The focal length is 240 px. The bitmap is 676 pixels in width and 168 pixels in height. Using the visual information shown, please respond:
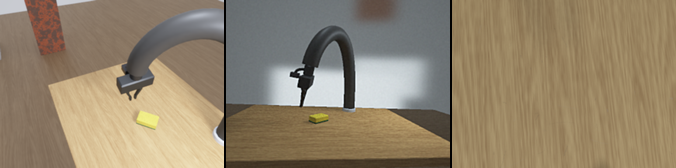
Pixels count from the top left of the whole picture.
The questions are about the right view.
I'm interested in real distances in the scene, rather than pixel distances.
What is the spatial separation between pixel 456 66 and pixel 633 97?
160 mm

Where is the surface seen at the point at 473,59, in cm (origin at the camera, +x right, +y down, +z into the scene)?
(-8.0, -2.2, 21.6)

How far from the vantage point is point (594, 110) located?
0.701ft

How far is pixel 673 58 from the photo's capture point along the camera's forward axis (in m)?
0.225

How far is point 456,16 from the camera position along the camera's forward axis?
0.222 meters

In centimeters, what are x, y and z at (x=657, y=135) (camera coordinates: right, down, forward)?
(8.4, 4.7, 21.3)

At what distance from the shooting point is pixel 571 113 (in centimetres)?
21.2

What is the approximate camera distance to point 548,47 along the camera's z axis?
221 millimetres

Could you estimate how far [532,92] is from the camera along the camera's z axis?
214 mm

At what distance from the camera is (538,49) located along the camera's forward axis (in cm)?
22.0

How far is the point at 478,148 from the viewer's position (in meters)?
0.204

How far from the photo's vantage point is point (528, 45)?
0.220 meters

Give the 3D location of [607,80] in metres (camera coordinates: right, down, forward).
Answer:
(0.040, -0.003, 0.218)
